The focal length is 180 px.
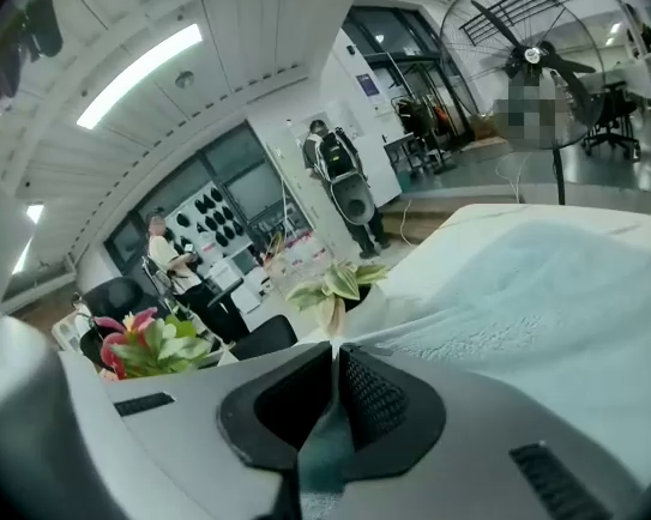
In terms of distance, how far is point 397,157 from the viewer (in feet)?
8.837

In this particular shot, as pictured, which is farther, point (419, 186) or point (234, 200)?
point (234, 200)

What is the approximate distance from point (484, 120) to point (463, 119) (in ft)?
1.767

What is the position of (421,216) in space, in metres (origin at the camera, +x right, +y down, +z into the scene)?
(1.041, -0.476, 1.788)

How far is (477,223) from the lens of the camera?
0.205 meters

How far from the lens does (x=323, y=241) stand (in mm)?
2483

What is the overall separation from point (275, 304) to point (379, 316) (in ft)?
7.599

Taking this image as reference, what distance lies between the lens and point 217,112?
199.3 centimetres

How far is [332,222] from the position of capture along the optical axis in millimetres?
2446

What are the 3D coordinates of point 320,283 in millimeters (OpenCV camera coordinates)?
(-4, 19, 149)

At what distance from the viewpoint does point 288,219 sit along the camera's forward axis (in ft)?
9.663

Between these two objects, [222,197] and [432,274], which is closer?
[432,274]

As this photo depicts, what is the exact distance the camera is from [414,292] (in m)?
0.179

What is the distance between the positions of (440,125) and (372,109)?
1646 millimetres

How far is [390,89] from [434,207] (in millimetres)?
2965

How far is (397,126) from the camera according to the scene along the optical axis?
2615mm

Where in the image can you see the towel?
[552,294]

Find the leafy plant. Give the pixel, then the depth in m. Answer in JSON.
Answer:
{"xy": [337, 285], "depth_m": 0.137}

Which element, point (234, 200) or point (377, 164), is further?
point (234, 200)
